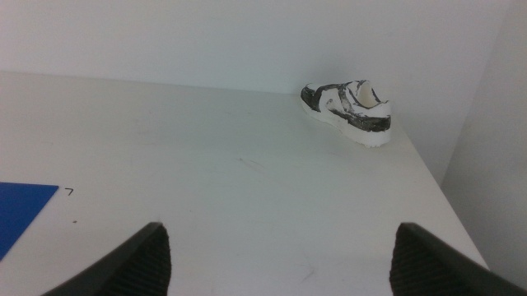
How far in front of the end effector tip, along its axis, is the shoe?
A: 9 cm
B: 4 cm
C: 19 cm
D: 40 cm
D
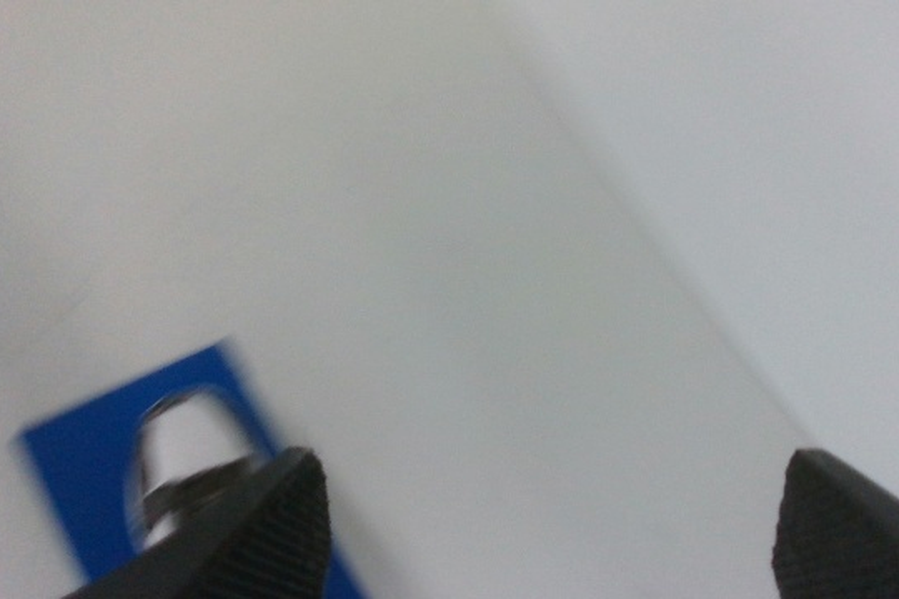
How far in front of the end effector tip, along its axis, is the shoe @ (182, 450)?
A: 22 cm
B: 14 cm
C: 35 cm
A
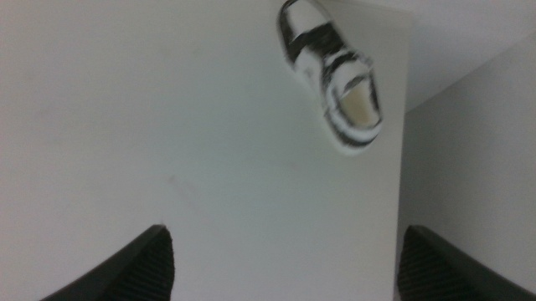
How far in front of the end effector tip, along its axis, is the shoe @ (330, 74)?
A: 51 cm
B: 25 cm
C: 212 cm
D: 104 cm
B
